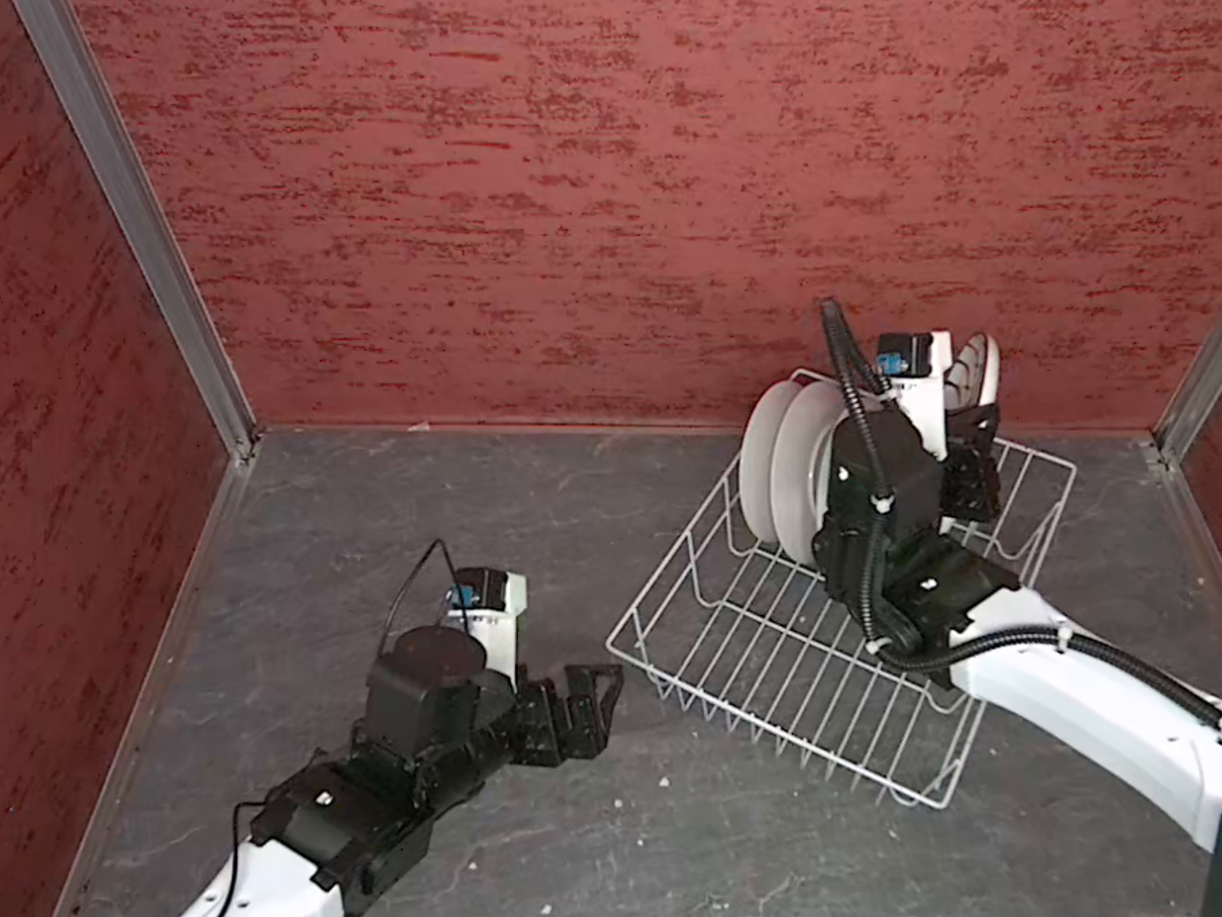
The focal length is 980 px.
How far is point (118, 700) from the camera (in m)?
1.016
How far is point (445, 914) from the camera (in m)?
0.861
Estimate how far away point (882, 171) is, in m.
0.998
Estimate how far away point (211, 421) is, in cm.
122.5
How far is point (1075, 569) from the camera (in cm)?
111.6
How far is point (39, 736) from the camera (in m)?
0.879
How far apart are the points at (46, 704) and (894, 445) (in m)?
0.788
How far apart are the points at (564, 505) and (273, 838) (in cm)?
66.9
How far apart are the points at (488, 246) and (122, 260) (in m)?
0.381
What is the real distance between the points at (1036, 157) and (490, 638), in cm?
73.5
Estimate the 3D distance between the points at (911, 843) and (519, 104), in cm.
79.4
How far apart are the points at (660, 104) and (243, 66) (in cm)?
39.6
